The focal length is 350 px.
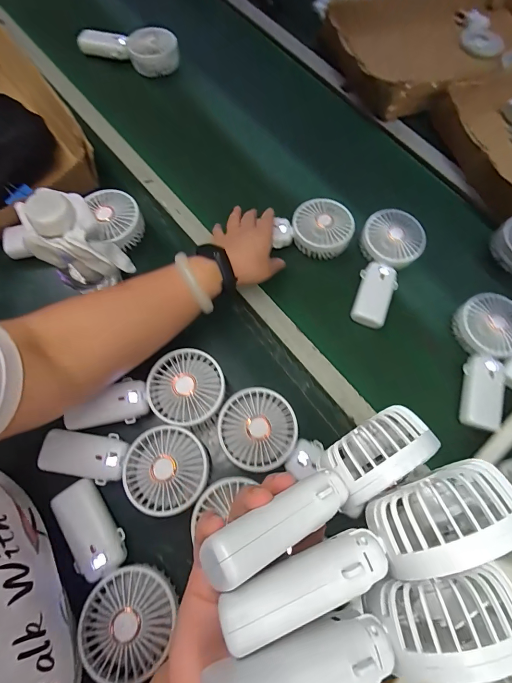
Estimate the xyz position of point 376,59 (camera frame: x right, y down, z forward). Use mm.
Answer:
(282, -662, 812)

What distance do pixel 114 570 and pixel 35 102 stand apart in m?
0.671

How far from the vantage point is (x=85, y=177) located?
0.491 m

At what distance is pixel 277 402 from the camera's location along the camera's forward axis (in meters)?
0.395

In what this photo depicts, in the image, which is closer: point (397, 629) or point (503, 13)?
point (397, 629)

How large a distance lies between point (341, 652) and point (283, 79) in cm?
82.4

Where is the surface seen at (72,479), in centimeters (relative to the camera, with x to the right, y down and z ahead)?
(-20.0, 15.0, 37.8)

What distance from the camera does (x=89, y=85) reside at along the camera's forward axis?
685 mm

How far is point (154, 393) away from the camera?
0.391m

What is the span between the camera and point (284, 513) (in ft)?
0.648

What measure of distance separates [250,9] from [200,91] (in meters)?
0.160

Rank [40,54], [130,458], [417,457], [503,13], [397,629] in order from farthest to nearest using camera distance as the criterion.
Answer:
[503,13]
[40,54]
[130,458]
[417,457]
[397,629]

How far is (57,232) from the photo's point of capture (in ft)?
1.147

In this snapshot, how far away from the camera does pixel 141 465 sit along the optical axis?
1.199 ft

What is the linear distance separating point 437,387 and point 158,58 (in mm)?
703

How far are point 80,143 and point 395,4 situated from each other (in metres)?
0.721

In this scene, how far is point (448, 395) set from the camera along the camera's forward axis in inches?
19.10

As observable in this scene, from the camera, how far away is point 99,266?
0.372 meters

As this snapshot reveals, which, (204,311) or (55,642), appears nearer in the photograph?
(55,642)

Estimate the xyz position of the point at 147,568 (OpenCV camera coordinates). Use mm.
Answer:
(-105, 220, 334)

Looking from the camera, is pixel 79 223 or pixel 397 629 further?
pixel 79 223

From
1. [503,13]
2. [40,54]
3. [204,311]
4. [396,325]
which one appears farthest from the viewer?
[503,13]

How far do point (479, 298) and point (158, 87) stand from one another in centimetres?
67.1
